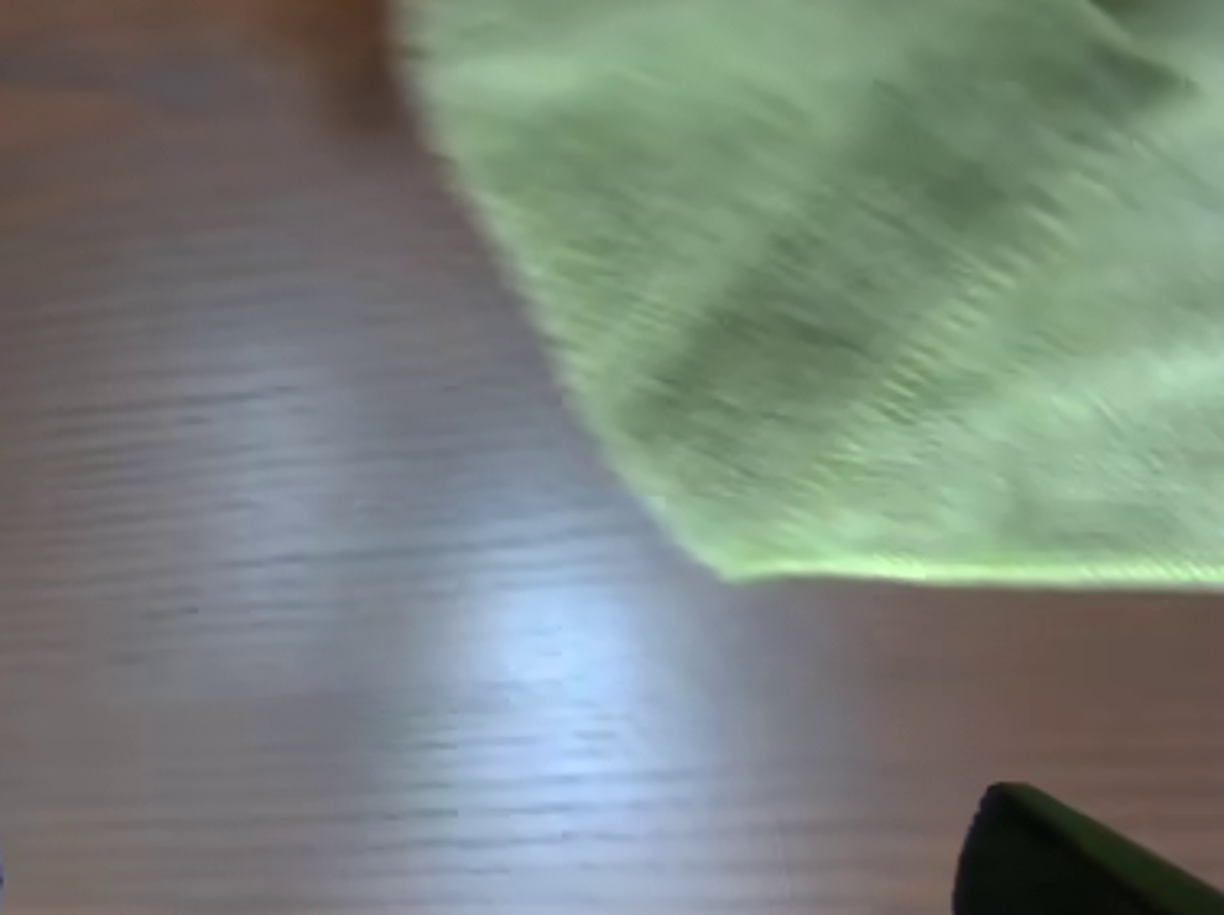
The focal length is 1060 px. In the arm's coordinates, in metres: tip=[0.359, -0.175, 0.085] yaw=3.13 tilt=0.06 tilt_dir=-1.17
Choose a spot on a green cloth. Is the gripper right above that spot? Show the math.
Green cloth: pixel (982, 163)
Going straight down, the gripper lands at: (473, 444)
Gap right in the image ~ 0.075 m
Gap up in the image ~ 0.049 m
Image right, in the arm's axes = (cos(yaw), sin(yaw)) = (cos(3.13), sin(3.13)) = (-1.000, 0.012)
Image up, in the arm's axes = (-sin(yaw), cos(yaw)) = (-0.012, -1.000)
Move = gap right * image right + gap up * image up = 0.075 * (-1.000, 0.012) + 0.049 * (-0.012, -1.000) = (-0.076, -0.048) m
New position = tip + move = (0.359, -0.175) + (-0.076, -0.048) = (0.283, -0.223) m
Length of the move = sqrt((-0.076)**2 + (-0.048)**2) = 0.090 m
Lined up (within 0.02 m)? 0.090 >= 0.02, so no
